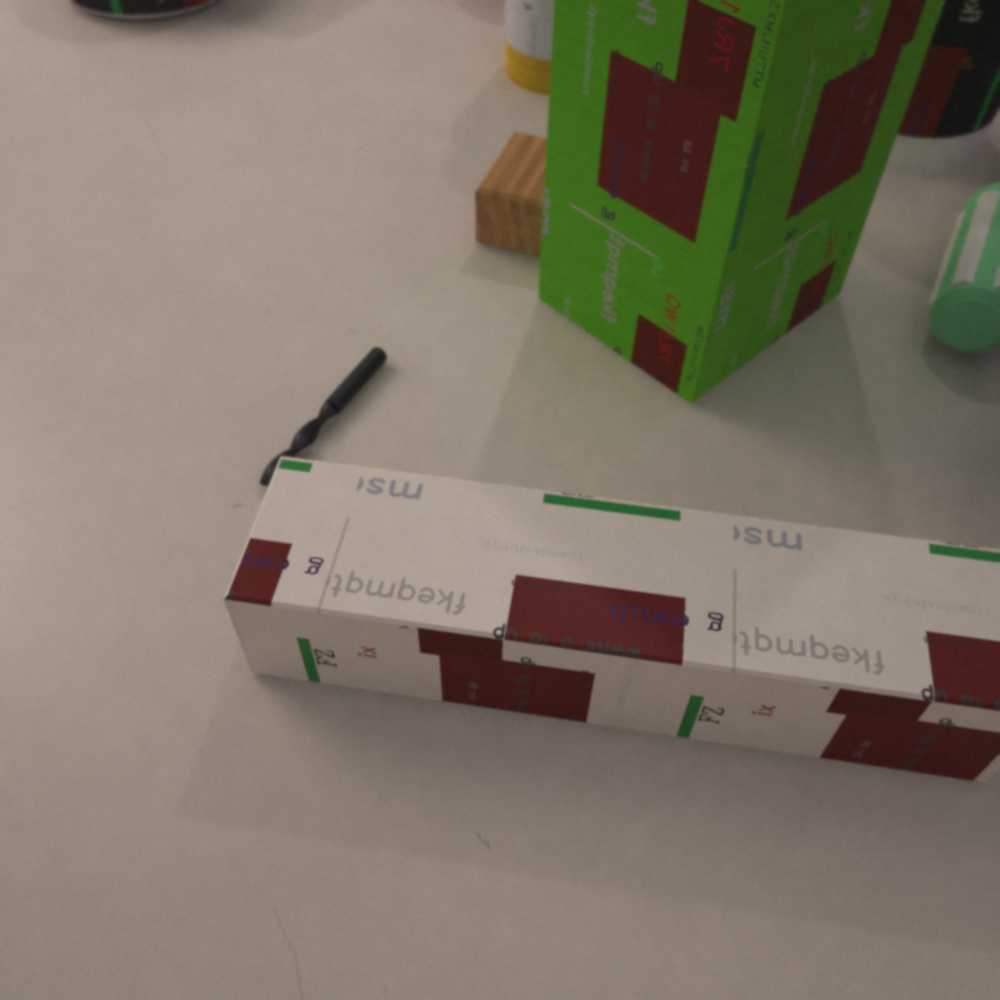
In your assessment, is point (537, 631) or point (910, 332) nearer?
point (537, 631)

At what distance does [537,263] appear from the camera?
33.8 cm

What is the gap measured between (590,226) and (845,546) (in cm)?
12.3

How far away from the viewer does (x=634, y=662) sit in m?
0.204

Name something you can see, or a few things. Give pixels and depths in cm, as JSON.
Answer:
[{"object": "box", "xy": [627, 616], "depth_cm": 20.9}]

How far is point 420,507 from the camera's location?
0.227 meters

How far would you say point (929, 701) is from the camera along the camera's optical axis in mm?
198

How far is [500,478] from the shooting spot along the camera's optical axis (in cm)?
27.7

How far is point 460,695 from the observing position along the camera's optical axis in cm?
22.8

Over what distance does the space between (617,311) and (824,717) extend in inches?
5.54

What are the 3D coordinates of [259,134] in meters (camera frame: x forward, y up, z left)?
(0.387, 0.145, 0.096)

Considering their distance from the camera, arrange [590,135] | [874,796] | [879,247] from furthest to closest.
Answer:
[879,247] > [590,135] > [874,796]

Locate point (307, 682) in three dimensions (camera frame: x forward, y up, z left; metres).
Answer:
(0.236, -0.044, 0.047)

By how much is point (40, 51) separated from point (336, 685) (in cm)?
34.8

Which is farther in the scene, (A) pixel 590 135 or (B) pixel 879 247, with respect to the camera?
(B) pixel 879 247

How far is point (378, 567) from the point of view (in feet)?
0.708

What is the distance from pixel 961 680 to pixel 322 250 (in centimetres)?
24.5

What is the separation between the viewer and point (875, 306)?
0.326m
